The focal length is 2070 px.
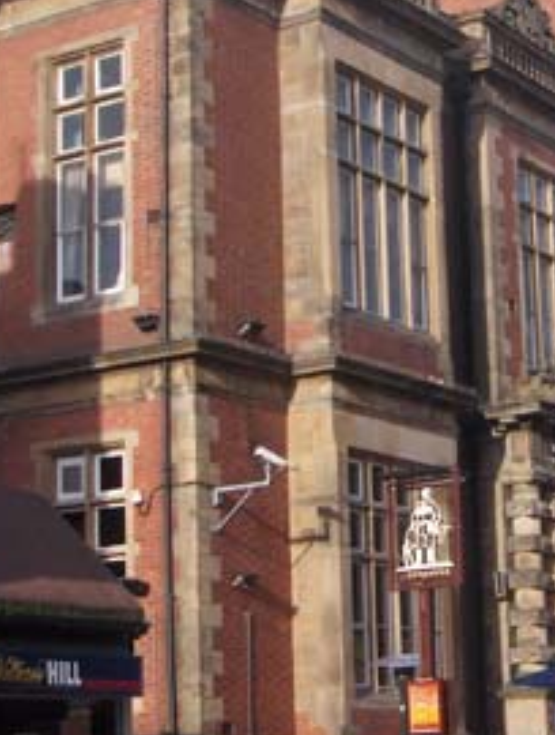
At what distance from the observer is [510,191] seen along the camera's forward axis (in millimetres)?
34815

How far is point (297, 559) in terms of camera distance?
1135 inches

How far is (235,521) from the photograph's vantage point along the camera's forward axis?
27883 mm

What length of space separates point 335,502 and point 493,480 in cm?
487

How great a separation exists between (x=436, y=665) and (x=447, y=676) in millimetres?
341

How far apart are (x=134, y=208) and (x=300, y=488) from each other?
4547 mm

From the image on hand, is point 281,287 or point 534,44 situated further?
point 534,44

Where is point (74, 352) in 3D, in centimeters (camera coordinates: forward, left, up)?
(2894, 281, 21)

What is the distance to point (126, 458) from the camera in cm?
2815

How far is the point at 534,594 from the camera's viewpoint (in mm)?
32334

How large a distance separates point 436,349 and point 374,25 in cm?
510

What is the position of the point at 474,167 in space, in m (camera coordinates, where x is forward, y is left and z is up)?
(34.21, -3.27, 3.32)

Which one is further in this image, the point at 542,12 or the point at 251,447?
the point at 542,12

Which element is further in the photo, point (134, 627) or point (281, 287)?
point (281, 287)

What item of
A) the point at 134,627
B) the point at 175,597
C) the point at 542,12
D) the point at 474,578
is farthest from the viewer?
the point at 542,12

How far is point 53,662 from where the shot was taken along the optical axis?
65.0 feet

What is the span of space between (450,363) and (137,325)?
21.5 ft

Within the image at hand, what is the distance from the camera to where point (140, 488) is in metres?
27.9

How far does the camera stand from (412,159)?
32380mm

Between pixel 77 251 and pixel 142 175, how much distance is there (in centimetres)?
169

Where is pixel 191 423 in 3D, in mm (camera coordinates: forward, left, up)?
(27410, 1126, -732)

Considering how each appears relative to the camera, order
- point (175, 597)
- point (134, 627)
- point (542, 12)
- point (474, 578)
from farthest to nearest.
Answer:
point (542, 12) → point (474, 578) → point (175, 597) → point (134, 627)

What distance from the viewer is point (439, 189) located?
107 feet
